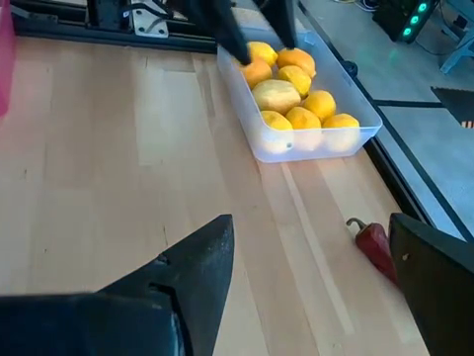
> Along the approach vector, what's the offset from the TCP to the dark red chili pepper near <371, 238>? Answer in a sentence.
Moving straight along its axis, the tool tip reaches the level of the dark red chili pepper near <371, 238> after 221 mm.
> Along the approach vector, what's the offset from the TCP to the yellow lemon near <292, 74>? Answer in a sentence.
Moving straight along its axis, the tool tip reaches the level of the yellow lemon near <292, 74> after 427 mm.
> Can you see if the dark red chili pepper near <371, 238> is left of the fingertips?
nope
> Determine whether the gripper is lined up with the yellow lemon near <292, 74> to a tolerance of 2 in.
yep
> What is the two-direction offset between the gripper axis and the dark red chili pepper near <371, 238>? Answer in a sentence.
The sideways and vertical offset from the gripper's axis to the dark red chili pepper near <371, 238> is 96 mm to the right and 138 mm down.
